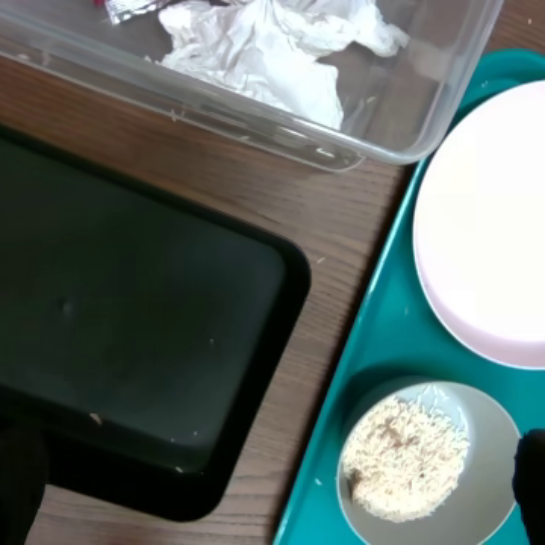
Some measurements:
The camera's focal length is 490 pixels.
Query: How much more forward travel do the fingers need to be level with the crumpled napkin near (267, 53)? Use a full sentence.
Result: Counting only the direction the gripper points, the crumpled napkin near (267, 53) is ahead of the jaw tips by 223 millimeters.
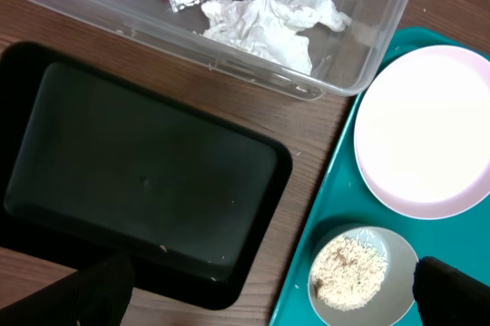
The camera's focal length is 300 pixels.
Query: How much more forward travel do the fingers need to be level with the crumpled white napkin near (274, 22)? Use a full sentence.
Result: Counting only the direction the gripper points, the crumpled white napkin near (274, 22) is ahead of the jaw tips by 229 millimeters.
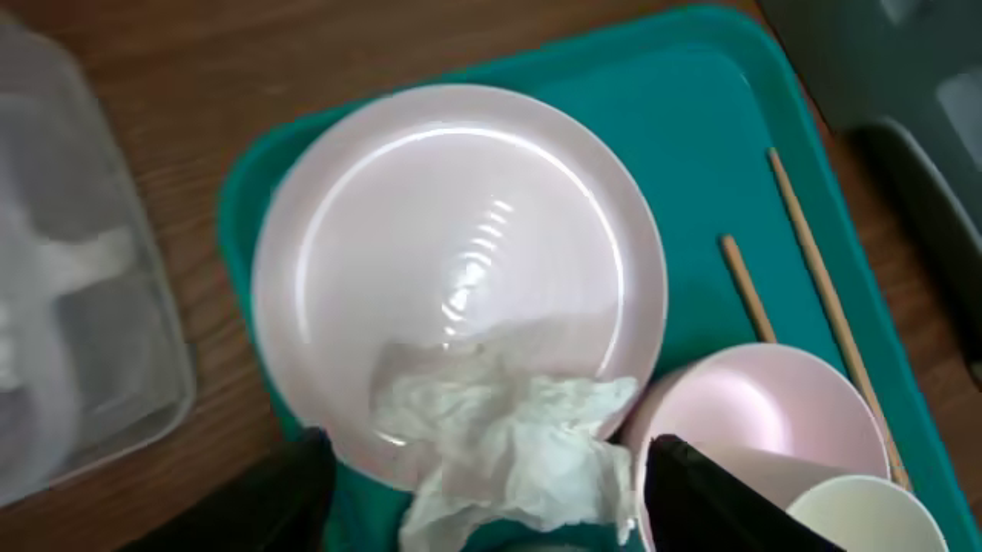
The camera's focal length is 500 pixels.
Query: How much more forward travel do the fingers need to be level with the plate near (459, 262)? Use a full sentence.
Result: Counting only the direction the gripper points, the plate near (459, 262) is ahead of the jaw tips by 151 millimeters.
